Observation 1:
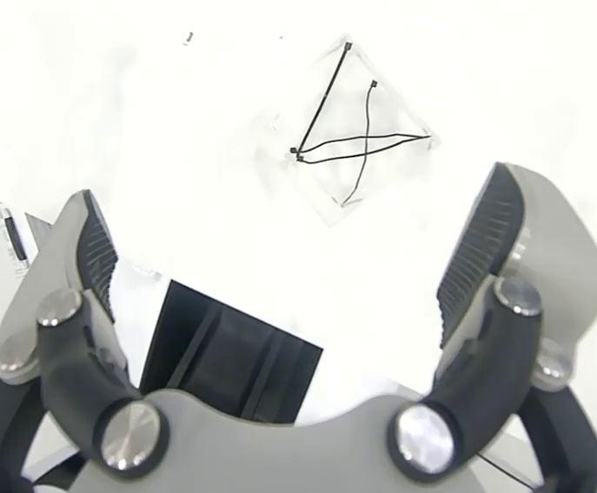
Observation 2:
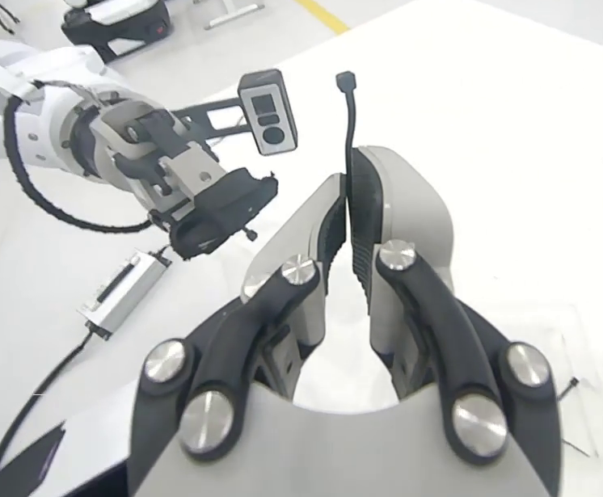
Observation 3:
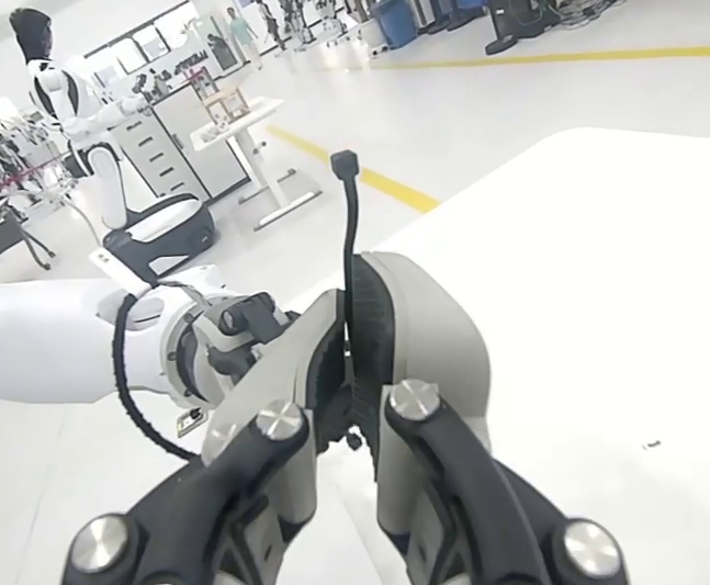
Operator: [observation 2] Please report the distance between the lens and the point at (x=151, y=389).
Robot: The point at (x=151, y=389) sits about 0.08 metres away.
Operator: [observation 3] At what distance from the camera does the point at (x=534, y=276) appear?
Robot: 0.54 metres from the camera.
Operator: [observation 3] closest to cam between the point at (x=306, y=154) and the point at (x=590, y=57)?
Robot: It's the point at (x=590, y=57).
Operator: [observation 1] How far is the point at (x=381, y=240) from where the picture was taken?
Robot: About 0.31 metres from the camera.
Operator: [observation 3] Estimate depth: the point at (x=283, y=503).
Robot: Maybe 0.08 metres.
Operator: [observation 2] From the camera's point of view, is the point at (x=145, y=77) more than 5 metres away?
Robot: no
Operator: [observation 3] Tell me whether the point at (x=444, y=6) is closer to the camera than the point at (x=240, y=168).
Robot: no
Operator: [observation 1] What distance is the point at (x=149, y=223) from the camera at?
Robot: Approximately 0.35 metres.
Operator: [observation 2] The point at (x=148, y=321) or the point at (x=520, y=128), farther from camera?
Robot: Farther: the point at (x=148, y=321)
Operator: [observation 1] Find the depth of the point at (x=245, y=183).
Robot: 0.32 metres or so.
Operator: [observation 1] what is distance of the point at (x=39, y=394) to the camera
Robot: Roughly 0.09 metres from the viewpoint.
